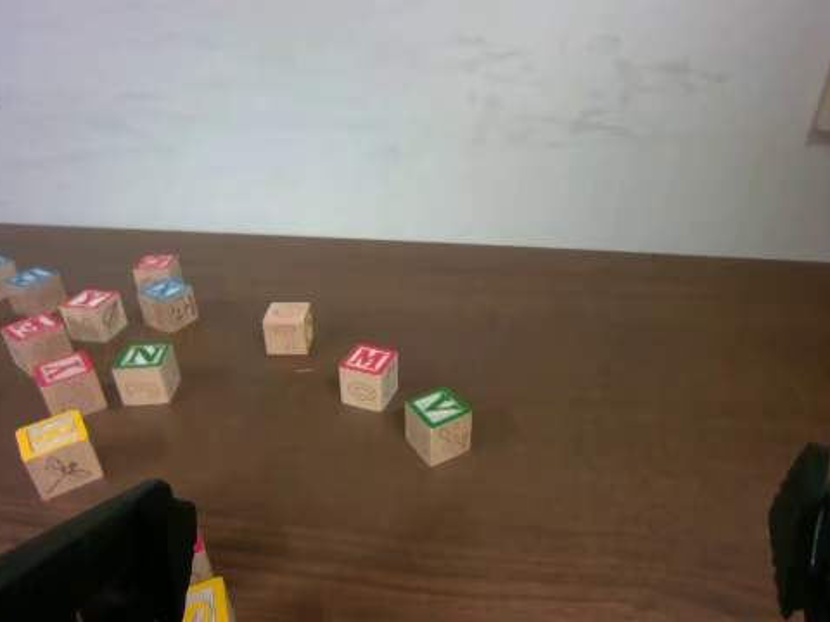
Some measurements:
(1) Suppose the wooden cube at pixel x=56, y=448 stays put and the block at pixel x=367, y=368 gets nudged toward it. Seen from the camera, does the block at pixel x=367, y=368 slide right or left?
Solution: Left.
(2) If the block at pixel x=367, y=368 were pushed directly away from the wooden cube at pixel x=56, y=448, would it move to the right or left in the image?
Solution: Right.
